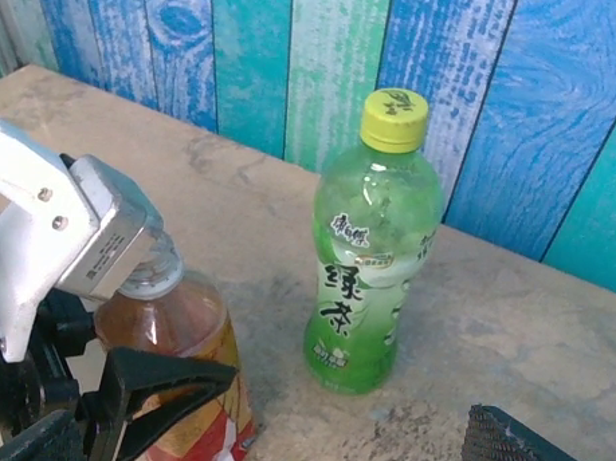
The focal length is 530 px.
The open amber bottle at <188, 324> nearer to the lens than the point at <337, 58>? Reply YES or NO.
YES.

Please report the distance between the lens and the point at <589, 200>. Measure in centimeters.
About 45.0 cm from the camera.

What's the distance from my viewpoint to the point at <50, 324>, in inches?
The depth is 8.1 in.

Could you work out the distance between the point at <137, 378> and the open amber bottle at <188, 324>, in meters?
0.040 m

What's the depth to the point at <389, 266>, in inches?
Roughly 10.8 in.

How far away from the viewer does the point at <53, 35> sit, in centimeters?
About 69.6 cm from the camera.

